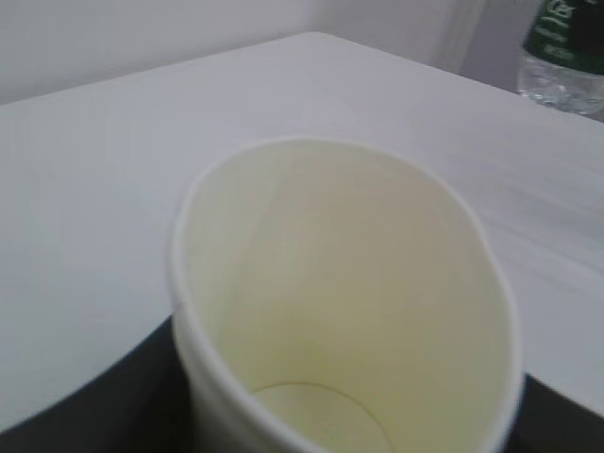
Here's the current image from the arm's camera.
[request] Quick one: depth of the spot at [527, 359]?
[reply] It's 236 mm away.
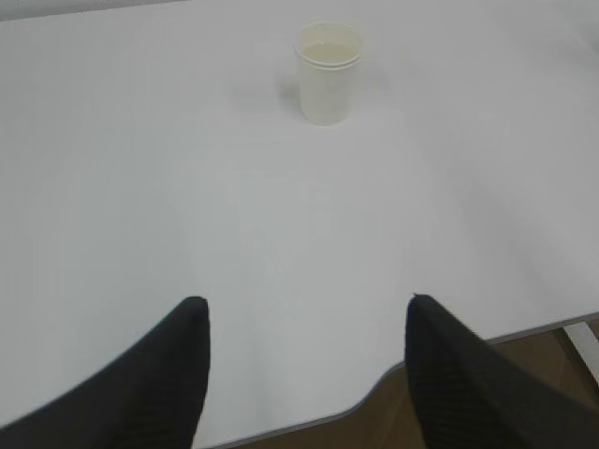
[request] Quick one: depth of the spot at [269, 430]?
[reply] It's 315 mm away.
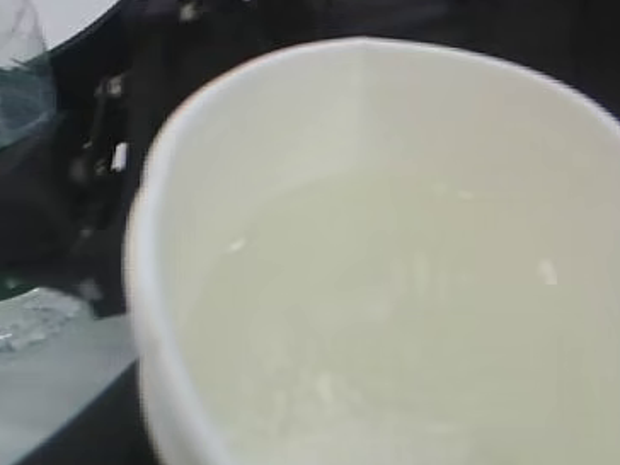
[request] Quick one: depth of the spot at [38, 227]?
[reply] It's 227 mm away.
